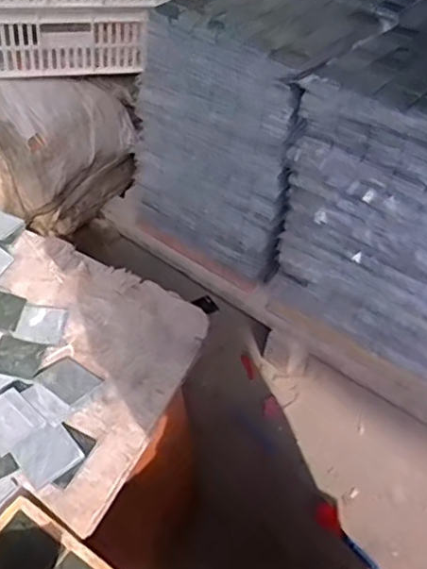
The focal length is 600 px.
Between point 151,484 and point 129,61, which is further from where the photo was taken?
point 129,61

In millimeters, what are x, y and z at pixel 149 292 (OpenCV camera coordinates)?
(-74, 7, 694)

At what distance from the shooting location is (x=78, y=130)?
122.5 centimetres

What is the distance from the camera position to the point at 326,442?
1146 millimetres

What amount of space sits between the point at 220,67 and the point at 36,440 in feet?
2.23

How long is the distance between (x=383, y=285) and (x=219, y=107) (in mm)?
418

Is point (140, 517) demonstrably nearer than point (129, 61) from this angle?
Yes

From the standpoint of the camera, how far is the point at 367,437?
1155mm

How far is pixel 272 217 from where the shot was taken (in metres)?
1.11

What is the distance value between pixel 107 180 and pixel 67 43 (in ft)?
1.17

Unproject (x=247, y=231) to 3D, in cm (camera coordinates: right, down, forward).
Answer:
(6.7, -10.6, 116.8)

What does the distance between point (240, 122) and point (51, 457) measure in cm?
66.2

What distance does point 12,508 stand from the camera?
506mm

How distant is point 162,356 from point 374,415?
665 millimetres

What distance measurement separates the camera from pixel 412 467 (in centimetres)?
112.2

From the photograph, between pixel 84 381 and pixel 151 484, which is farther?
pixel 151 484

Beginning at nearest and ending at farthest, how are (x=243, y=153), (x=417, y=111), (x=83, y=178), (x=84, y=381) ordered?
(x=84, y=381)
(x=417, y=111)
(x=243, y=153)
(x=83, y=178)

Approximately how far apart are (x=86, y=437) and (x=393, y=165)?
600mm

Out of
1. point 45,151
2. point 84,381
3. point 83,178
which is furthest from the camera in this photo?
point 83,178

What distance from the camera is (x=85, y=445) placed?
0.55 m

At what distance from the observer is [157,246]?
4.442 ft

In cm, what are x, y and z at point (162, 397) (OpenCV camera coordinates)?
(-5.1, 10.8, 60.0)

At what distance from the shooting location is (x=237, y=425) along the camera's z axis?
43.71 inches
